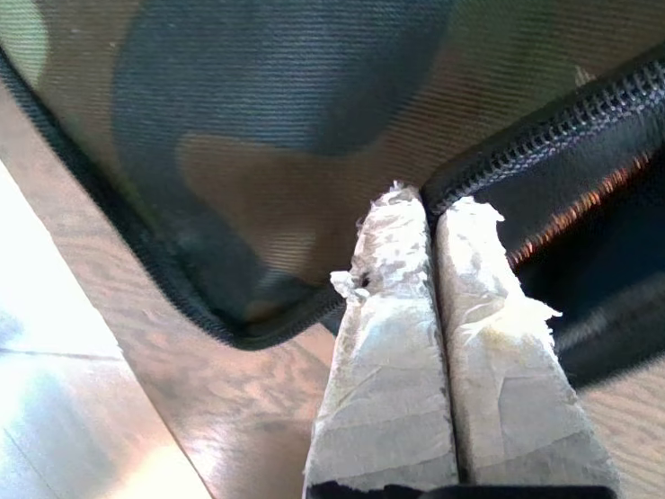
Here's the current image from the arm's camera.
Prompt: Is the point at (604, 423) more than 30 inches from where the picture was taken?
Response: nope

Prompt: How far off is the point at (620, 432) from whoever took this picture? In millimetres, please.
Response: ~346 millimetres

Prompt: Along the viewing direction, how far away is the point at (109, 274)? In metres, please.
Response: ~0.61 metres

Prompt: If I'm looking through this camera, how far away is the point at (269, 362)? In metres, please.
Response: ~0.53 metres

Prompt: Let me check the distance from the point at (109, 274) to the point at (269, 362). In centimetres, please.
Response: ~21 centimetres

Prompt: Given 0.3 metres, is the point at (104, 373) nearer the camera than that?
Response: nope

